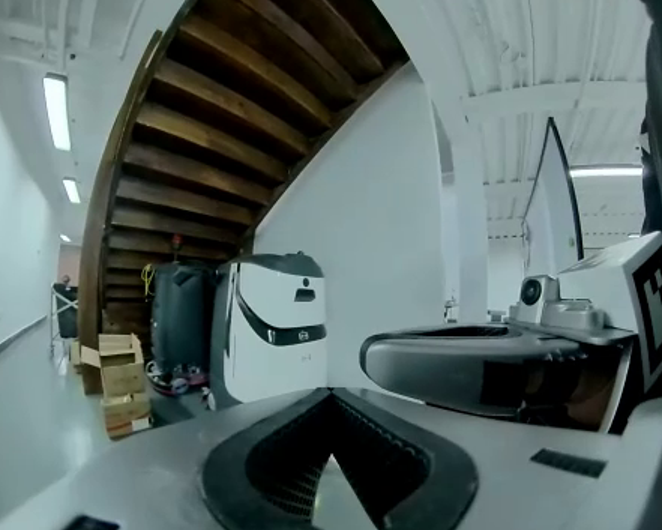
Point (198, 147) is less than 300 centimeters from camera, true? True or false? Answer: true
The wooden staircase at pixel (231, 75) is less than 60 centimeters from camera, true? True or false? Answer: false
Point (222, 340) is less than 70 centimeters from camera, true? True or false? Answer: false
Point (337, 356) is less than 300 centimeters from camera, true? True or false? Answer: true
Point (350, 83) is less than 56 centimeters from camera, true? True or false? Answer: false
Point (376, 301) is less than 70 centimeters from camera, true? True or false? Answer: false
